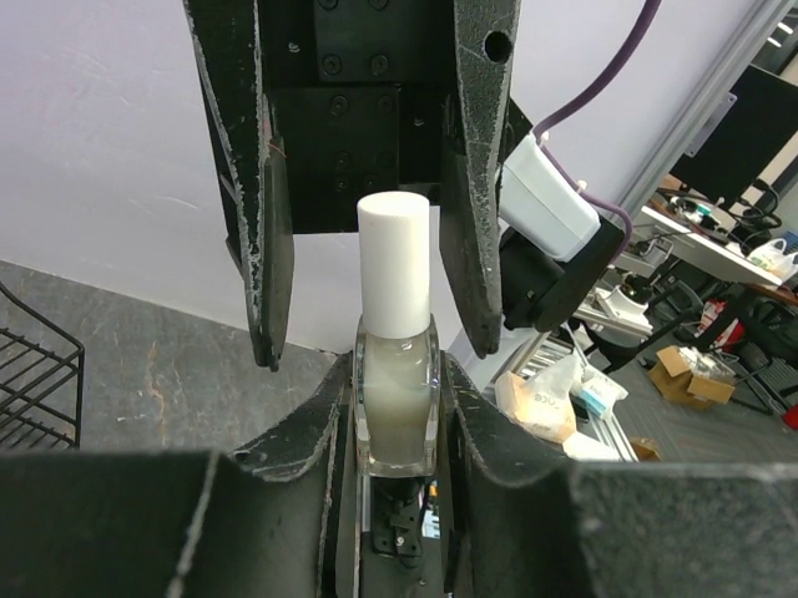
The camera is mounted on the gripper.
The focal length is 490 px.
Operator: For the rack at (48, 417) and the bottle, whose distance to the camera is larger?
Robot: rack
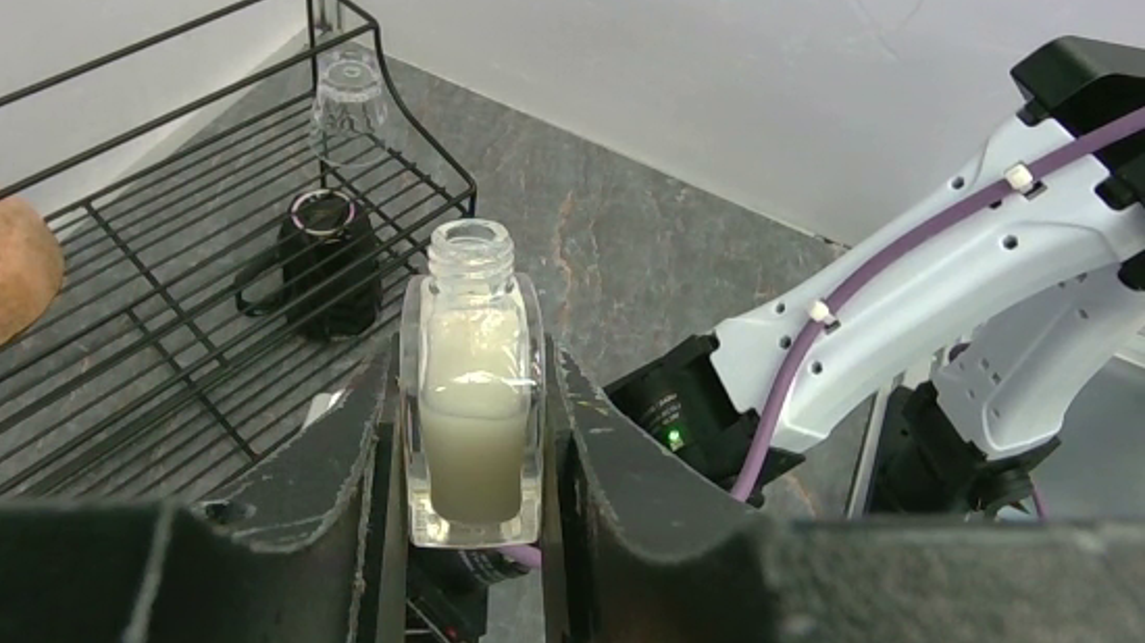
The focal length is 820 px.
Operator: For the rack and the bottle at (471, 333), whose distance to the camera is larger?
Robot: rack
